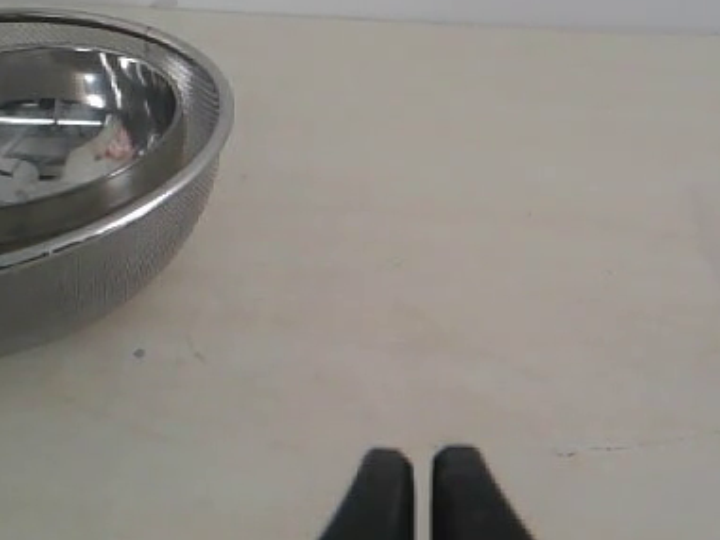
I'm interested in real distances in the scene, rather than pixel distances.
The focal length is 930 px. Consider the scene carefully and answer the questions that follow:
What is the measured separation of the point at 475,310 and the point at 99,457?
16.0 cm

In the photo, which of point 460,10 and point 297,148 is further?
point 460,10

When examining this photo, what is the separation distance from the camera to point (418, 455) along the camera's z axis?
1.089 feet

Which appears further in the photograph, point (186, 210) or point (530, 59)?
point (530, 59)

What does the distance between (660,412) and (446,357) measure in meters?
0.085

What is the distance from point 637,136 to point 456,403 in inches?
9.69

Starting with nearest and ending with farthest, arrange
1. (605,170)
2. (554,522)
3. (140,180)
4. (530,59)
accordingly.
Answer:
(554,522)
(140,180)
(605,170)
(530,59)

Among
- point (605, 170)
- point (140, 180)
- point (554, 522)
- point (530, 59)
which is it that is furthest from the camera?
point (530, 59)

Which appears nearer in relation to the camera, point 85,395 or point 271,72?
point 85,395

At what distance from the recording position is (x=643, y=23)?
639 mm

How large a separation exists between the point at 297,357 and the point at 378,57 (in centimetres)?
29.6

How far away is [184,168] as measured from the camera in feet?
1.167

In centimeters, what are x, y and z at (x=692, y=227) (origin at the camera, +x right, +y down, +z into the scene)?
(16.3, -2.1, 44.7)

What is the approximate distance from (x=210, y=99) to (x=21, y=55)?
110 mm

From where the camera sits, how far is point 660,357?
0.371 metres

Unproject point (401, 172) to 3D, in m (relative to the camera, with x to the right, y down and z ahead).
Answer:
(0.022, -0.052, 0.490)

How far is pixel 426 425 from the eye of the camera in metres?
0.343

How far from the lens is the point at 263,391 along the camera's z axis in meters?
0.359

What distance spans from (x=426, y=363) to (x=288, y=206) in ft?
0.431

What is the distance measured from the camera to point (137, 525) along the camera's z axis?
1.019ft

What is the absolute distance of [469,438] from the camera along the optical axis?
0.338 m

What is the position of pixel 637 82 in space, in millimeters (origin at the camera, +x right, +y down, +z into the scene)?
(177, -120, 581)

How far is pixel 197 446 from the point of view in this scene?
0.337 m
